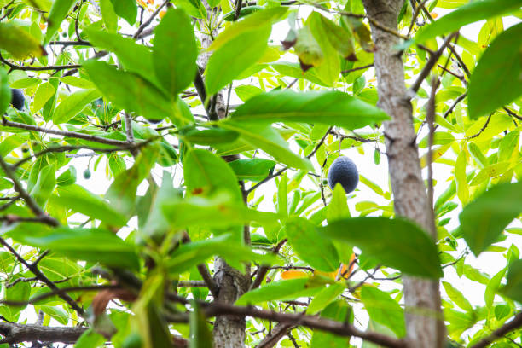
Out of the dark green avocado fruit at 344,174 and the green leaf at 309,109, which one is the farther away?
The dark green avocado fruit, it's more distant.
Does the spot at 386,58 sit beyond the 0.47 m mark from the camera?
Yep
